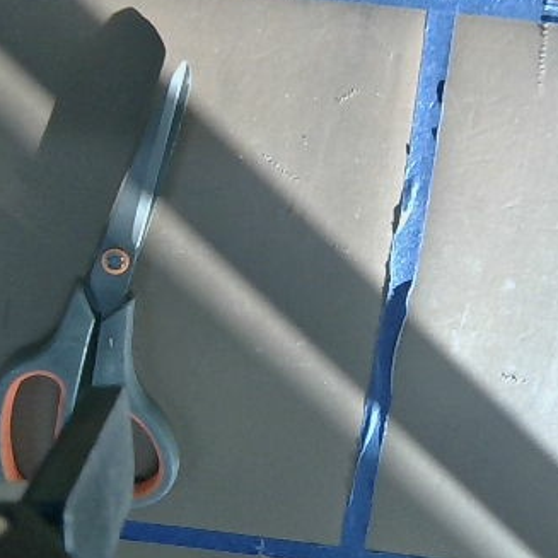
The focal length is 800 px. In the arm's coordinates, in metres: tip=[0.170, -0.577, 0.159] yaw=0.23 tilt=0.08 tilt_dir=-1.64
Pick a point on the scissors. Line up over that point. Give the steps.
Scissors: at (111, 309)
Where the gripper would land: (358, 198)
Offset right in the picture ≈ -0.095 m
Offset up in the picture ≈ -0.040 m
Picture right, in the arm's axes = (cos(yaw), sin(yaw)) = (cos(0.23), sin(0.23)) = (0.974, 0.228)
Picture up, in the arm's axes = (-sin(yaw), cos(yaw)) = (-0.228, 0.974)
Move = offset right × picture right + offset up × picture up = -0.095 × (0.974, 0.228) + (-0.040) × (-0.228, 0.974) = (-0.083, -0.061) m
Target = tip + move = (0.170, -0.577) + (-0.083, -0.061) = (0.087, -0.638) m
Distance to move = √((-0.083)² + (-0.061)²) = 0.103 m
Already lined up (within 0.02 m)? 0.103 ≥ 0.02, so no
